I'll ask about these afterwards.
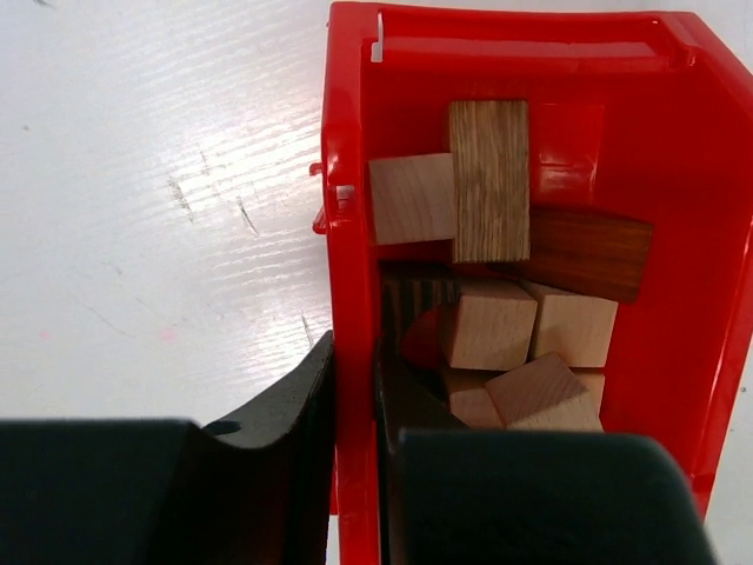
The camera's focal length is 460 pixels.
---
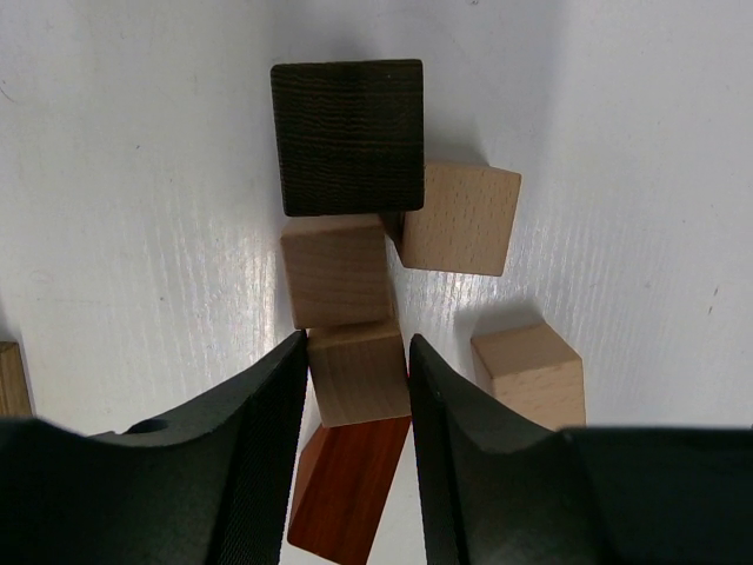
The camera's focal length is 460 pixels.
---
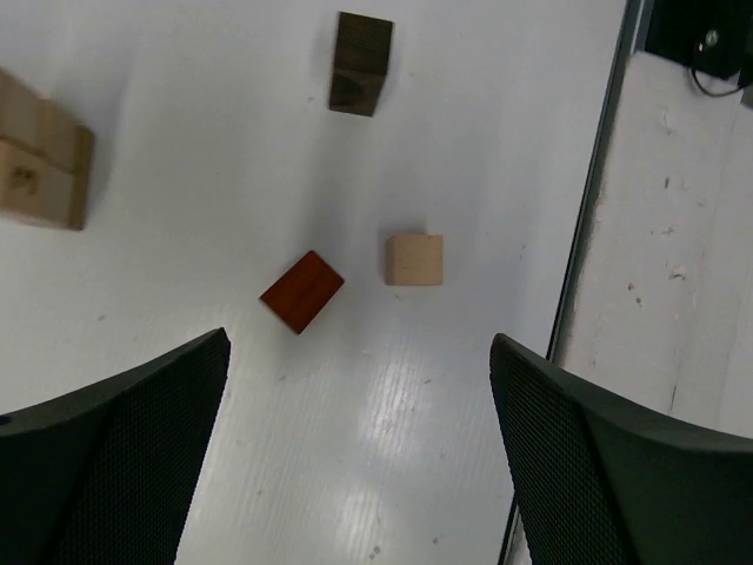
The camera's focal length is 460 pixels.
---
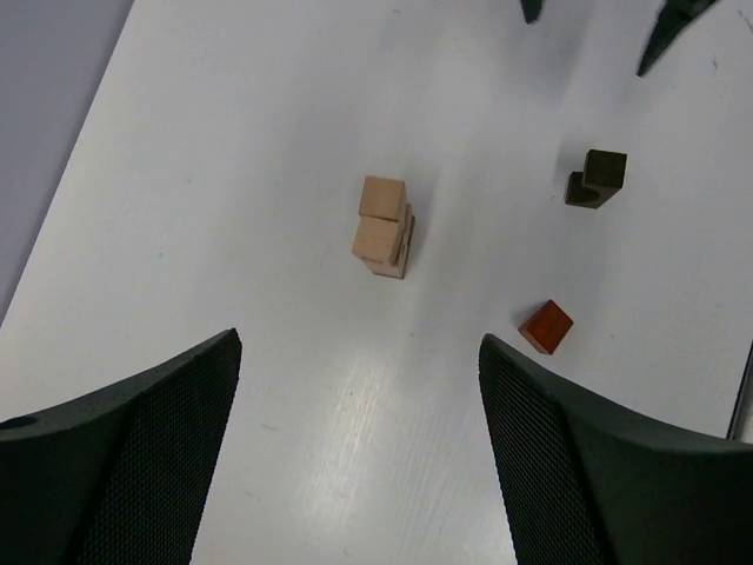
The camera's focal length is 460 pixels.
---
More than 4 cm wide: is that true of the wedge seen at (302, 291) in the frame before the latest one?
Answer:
No.
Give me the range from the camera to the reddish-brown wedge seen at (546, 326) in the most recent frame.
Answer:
39.2 cm.
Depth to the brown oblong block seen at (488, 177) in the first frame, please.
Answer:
15.7 cm.
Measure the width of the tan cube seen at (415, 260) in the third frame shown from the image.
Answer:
3.5 cm.
